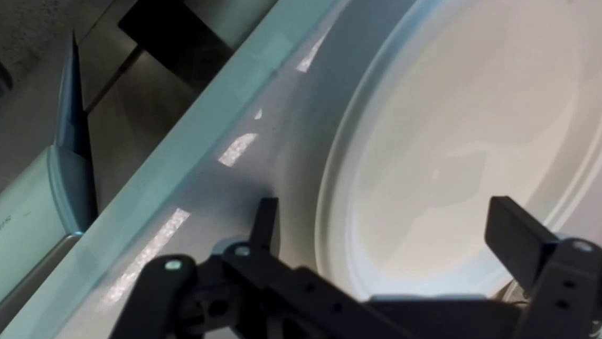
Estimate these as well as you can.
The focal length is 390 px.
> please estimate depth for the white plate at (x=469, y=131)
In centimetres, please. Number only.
20.2
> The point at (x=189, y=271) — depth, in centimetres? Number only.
10.6
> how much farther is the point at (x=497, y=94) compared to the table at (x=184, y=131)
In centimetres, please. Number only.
4.4
